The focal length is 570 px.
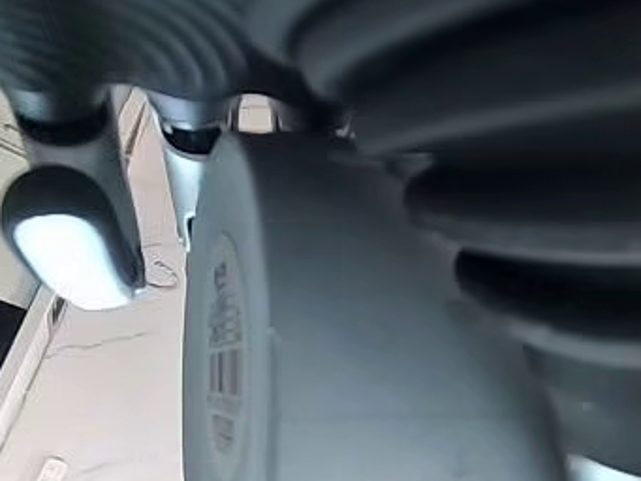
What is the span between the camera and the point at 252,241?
79mm

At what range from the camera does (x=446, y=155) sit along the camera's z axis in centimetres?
6.6

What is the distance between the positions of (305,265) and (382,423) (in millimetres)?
23

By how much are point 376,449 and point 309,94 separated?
0.230ft

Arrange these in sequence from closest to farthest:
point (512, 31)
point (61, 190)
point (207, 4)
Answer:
point (512, 31) → point (207, 4) → point (61, 190)

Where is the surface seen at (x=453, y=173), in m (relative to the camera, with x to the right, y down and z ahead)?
(0.015, -0.008, 0.067)

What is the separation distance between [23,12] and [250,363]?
0.175 ft

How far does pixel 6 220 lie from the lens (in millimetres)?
102

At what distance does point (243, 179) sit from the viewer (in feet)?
0.286

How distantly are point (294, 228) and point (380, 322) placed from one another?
17mm

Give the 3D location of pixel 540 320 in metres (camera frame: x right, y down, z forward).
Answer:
(0.024, 0.009, 0.061)

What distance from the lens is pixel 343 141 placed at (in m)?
0.090

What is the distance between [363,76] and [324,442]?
0.044 metres

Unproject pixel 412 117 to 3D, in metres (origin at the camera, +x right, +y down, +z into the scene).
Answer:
(0.010, -0.013, 0.064)

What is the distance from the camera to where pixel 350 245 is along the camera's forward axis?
0.078 meters

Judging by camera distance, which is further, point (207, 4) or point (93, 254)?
point (93, 254)

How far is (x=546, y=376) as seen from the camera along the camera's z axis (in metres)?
0.067

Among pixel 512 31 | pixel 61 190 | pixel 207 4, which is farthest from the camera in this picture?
pixel 61 190

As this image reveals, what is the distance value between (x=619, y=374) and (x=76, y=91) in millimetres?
90

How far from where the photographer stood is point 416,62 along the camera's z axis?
6.3 cm

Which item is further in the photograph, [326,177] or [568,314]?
[326,177]

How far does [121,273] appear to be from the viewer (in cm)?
11.7
